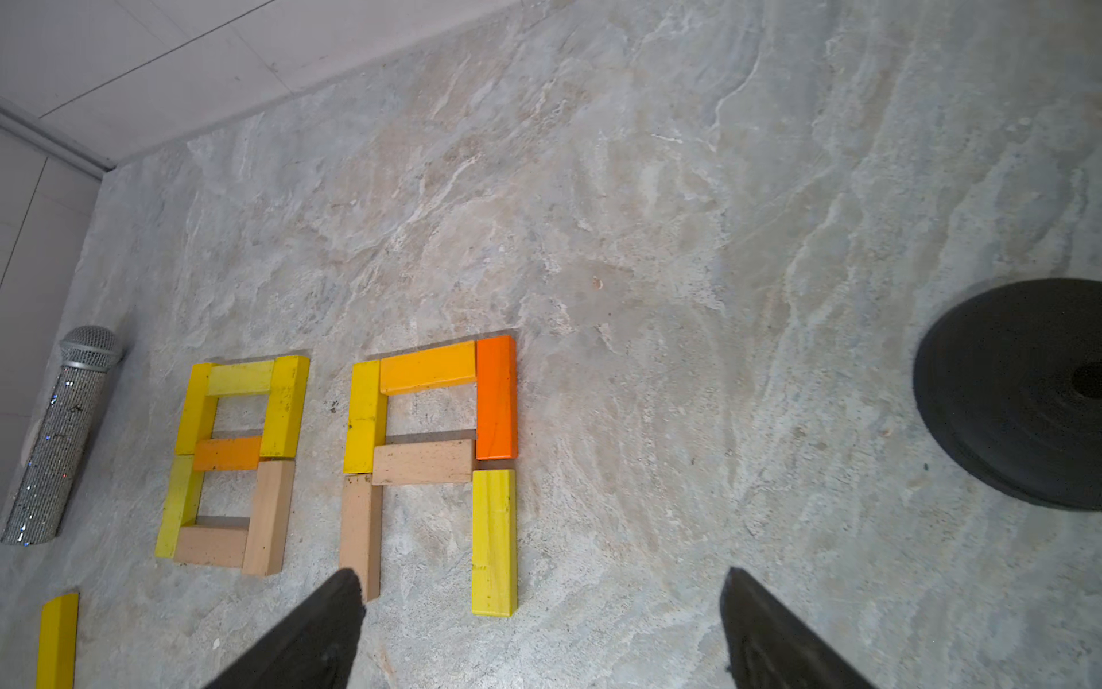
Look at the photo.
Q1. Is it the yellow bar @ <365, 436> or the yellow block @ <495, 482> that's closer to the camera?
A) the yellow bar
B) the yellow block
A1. B

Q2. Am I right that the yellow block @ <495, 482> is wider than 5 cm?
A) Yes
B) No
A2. B

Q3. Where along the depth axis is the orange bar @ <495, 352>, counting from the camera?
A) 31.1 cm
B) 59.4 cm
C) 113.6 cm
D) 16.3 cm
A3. A

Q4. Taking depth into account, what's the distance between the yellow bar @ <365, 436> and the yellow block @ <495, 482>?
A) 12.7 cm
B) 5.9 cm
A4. A

